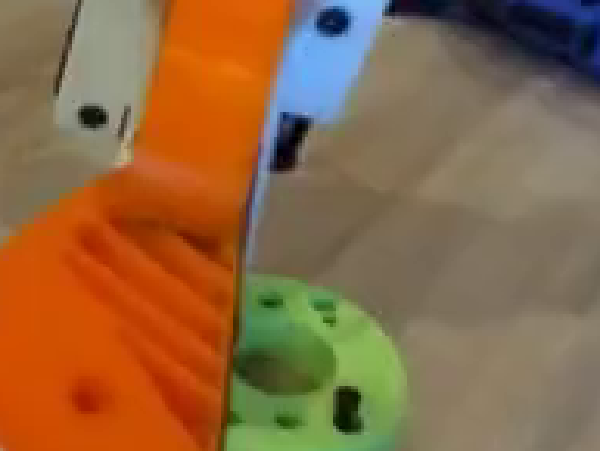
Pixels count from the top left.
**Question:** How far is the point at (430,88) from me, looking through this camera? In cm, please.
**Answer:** 59.9 cm.

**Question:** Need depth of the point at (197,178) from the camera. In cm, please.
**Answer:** 17.0 cm.

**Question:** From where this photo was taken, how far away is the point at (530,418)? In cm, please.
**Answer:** 42.0 cm.

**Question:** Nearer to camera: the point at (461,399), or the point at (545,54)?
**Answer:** The point at (461,399).

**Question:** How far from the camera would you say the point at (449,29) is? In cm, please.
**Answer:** 65.7 cm.

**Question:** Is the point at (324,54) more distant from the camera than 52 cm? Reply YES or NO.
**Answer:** NO.

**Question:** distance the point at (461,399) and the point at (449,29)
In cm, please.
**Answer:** 29.3 cm.

